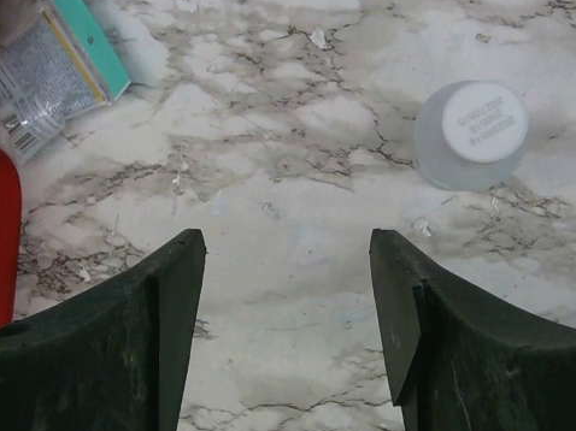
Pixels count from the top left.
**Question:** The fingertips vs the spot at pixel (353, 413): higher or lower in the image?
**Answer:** higher

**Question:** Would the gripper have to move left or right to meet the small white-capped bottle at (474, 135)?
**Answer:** right

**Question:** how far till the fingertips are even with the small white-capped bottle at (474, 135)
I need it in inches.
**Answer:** approx. 1.3 in

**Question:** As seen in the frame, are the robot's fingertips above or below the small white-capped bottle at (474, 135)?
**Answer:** below

